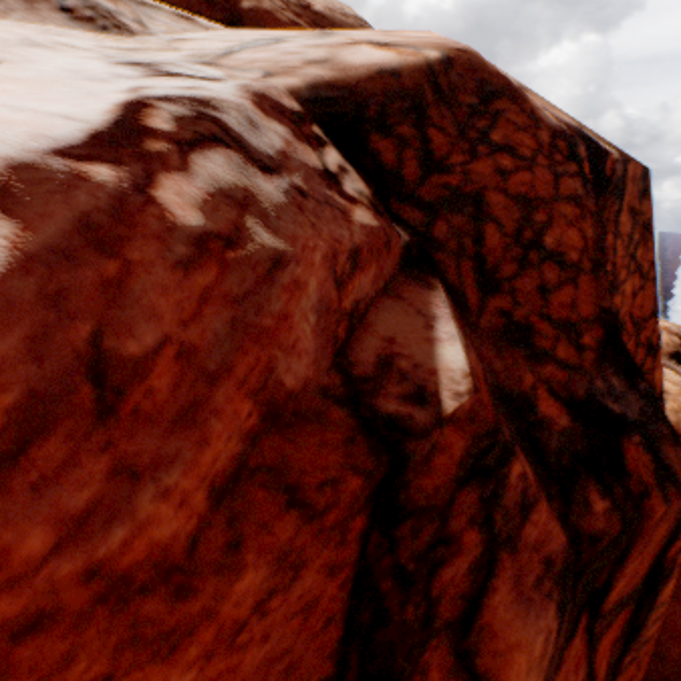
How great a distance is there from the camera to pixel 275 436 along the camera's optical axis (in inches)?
162

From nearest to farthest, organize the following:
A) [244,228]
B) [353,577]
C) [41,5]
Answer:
[244,228] < [353,577] < [41,5]

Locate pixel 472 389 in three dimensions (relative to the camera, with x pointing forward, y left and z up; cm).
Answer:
(474, -90, -30)

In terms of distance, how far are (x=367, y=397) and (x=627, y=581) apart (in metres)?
3.89

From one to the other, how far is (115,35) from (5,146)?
21.6 feet

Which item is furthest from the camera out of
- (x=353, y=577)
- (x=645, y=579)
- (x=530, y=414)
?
(x=645, y=579)

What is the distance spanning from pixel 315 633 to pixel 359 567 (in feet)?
1.47

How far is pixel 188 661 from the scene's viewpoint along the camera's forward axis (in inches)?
136

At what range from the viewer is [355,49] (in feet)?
24.2

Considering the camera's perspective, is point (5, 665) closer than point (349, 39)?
Yes

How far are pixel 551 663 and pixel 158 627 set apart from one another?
11.7ft

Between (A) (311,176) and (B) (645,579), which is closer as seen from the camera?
(A) (311,176)

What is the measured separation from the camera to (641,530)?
21.2 feet

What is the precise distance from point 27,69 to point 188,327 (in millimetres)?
3518

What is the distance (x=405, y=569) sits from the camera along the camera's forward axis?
180 inches

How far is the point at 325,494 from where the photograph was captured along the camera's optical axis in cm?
393

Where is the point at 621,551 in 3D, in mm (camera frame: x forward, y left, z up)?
(6344, -2414, -1757)

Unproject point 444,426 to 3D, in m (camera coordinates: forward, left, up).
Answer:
(4.56, -0.67, -0.53)

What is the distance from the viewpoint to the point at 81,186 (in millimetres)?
2821

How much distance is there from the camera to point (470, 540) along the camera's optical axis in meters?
4.89

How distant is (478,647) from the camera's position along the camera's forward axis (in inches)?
199

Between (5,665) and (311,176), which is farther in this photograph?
(311,176)

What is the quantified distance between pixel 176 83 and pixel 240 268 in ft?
9.12
